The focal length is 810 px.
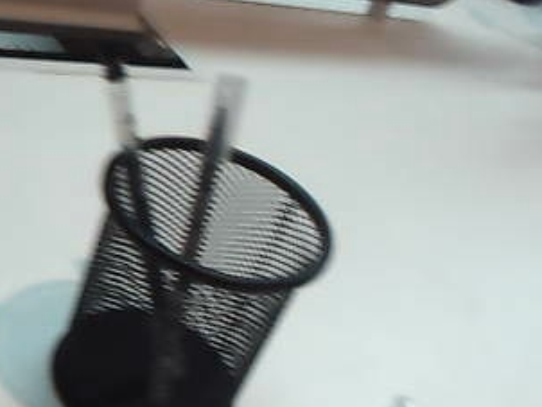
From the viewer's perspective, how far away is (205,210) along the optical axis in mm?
326

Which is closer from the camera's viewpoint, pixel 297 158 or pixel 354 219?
pixel 354 219

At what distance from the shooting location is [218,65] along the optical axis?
2.177ft

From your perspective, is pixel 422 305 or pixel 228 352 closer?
pixel 228 352

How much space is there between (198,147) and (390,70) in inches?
19.65

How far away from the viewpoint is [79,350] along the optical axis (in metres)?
0.320

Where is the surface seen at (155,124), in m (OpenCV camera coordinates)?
(-0.077, -0.052, 0.544)

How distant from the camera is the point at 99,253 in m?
0.299

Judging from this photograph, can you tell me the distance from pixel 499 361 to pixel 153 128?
26.0cm

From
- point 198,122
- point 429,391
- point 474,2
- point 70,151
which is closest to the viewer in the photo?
point 429,391

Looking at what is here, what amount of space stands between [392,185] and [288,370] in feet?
0.788

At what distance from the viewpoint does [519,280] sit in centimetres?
55.2

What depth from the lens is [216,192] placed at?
13.41 inches

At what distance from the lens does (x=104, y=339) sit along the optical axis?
306mm

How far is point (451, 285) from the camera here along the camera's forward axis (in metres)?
0.513

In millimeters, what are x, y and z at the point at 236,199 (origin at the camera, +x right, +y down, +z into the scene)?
(-15, -2, 343)

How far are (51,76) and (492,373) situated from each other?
0.335 metres

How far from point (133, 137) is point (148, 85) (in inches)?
11.84

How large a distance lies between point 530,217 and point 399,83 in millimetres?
200

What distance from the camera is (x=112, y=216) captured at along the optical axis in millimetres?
276

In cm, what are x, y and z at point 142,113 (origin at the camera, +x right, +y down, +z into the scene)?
(-8.6, -6.0, 55.1)

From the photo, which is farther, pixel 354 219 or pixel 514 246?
pixel 514 246

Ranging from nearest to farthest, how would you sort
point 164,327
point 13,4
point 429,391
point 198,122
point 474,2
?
point 164,327
point 429,391
point 198,122
point 13,4
point 474,2
